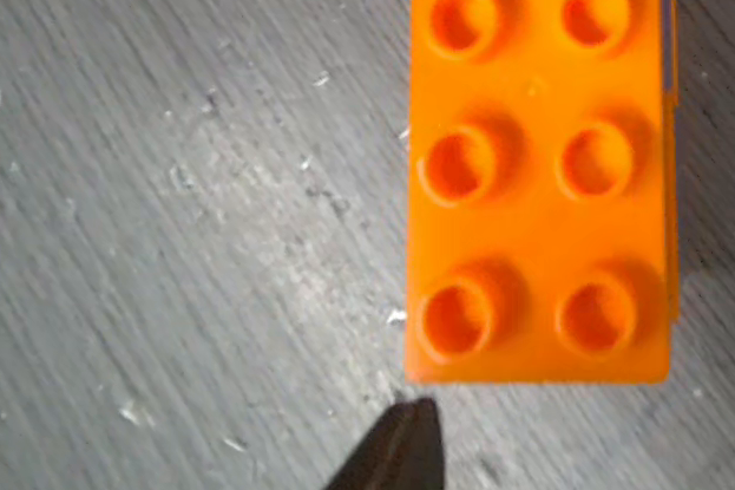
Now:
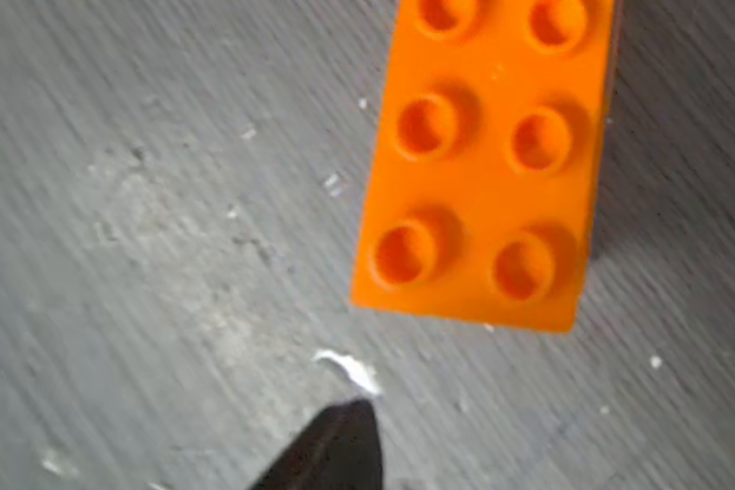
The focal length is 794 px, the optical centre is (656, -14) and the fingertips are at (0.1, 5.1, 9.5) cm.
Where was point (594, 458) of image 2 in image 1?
[685, 445]
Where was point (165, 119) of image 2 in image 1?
[239, 64]
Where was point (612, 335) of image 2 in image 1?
[706, 311]
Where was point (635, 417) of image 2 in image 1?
[731, 402]
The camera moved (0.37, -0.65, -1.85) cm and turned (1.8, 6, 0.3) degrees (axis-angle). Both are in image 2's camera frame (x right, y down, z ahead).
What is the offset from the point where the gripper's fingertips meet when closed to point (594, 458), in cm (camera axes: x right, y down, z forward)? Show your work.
Same point in image 1: (685, 445)
Lens distortion: small, but non-square pixels can throw off triangulation
Depth by eye ≈ 16.4 cm
Right of the camera ≈ -1.3 cm
Down from the camera ≈ 9.1 cm
Offset = (right, down, depth) - fingertips = (-1.3, 9.1, 16.4) - (0.1, 5.1, 9.5) = (-1.4, 4.0, 6.9) cm
Between the fingers? no
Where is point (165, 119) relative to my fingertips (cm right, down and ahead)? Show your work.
Same point in image 1: (239, 64)
Lens distortion: small
With the camera's turn undone = (239, 64) rotated by (-1.8, -6, -0.3) degrees = (125, 98)
Shift in x = 125 - 165 = -40 px
Pixels from centre = 125 - 656 = -531 px
Depth = (focal length * move right - pixels from centre * move ahead) / shift = (794 * 0.37 - (-531) * (-1.85)) / (-40) = (293.78 - 982.35) / (-40) = -688.57 / (-40) = 17.2 cm
Right of the camera ≈ -10.6 cm
Down from the camera ≈ 2.7 cm
Offset = (right, down, depth) - fingertips = (-10.6, 2.7, 17.2) - (0.1, 5.1, 9.5) = (-10.7, -2.4, 7.7) cm
Between the fingers? no
